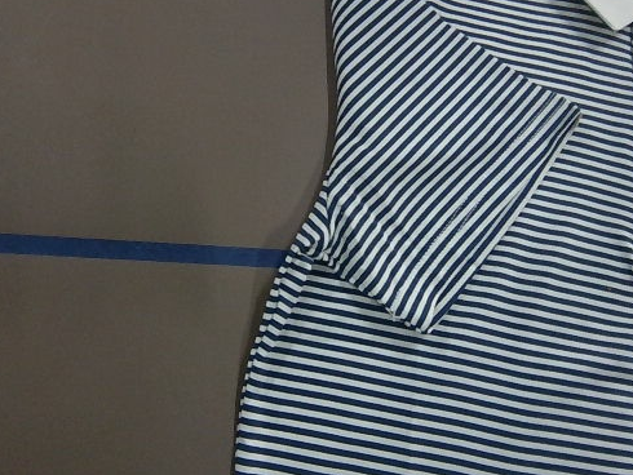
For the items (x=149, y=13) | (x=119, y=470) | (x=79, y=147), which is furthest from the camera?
(x=149, y=13)

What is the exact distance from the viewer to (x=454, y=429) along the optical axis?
312mm

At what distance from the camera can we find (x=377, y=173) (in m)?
0.331

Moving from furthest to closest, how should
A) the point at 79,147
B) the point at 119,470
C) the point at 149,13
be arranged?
the point at 149,13 > the point at 79,147 > the point at 119,470

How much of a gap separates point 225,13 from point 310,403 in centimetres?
22.2

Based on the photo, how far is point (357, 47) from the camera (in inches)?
13.63

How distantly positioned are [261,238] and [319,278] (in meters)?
0.038

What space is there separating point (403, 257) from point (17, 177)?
20.7 centimetres

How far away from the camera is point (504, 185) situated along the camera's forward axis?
1.115ft

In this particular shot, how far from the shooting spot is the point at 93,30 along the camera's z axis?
0.327 metres

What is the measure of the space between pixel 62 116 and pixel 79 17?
60 mm

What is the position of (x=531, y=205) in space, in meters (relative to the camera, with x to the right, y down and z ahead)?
(0.121, -0.018, 0.340)

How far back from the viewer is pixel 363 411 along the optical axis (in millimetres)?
308

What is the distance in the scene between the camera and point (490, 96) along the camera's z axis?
1.150 ft

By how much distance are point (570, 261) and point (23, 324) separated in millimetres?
290

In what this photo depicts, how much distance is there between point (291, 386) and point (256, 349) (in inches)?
1.02

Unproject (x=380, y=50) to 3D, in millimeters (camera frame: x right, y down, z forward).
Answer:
(37, -109, 347)

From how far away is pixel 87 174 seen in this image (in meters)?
0.312

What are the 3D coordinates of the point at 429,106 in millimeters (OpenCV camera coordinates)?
(65, -75, 343)

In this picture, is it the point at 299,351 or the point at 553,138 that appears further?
the point at 553,138

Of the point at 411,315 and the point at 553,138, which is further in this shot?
the point at 553,138

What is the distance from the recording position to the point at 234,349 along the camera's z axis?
0.306 metres

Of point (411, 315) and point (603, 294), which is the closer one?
point (411, 315)
